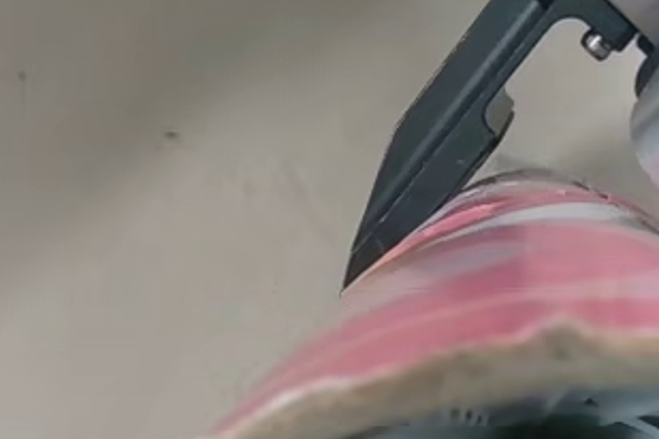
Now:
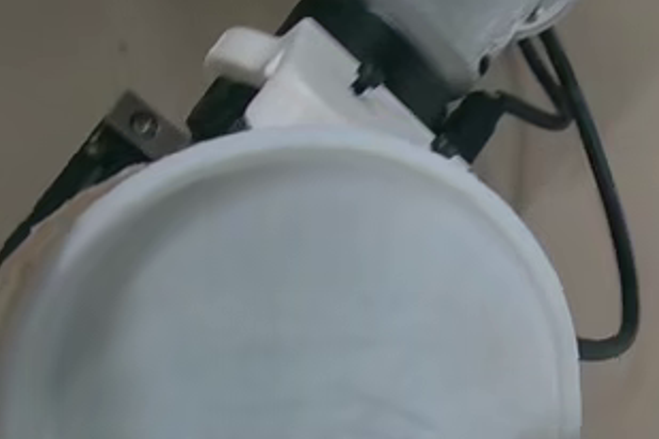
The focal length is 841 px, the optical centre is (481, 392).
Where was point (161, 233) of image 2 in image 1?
moved
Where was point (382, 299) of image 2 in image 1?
out of view
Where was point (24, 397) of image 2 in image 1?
moved
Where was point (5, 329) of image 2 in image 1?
moved
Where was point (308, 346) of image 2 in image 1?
out of view
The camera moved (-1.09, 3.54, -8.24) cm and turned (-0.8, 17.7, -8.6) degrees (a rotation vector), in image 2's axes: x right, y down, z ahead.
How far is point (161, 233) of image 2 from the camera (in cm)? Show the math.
Same point in image 1: it moved, so can't triangulate
Depth by eye ≈ 8.8 cm
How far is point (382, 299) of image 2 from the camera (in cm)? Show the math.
Same point in image 1: out of view, so can't triangulate
Depth by eye ≈ 10.2 cm
